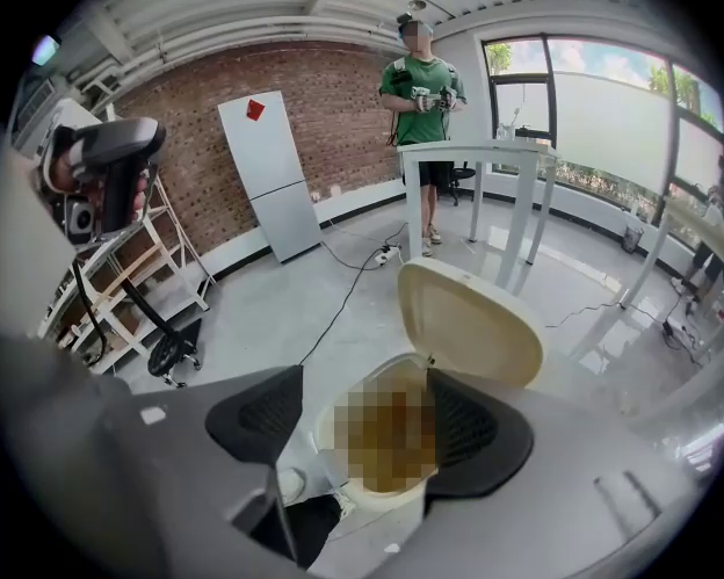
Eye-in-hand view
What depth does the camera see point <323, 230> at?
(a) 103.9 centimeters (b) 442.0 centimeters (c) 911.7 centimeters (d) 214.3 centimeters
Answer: d
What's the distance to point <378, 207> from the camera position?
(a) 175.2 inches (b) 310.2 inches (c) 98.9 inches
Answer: c
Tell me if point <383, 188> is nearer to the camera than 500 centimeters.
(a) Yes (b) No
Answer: a
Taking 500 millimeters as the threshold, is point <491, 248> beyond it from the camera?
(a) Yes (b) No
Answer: a
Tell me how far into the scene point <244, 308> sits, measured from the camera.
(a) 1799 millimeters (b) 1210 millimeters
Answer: b
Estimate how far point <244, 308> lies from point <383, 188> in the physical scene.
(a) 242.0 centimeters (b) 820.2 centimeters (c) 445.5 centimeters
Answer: a
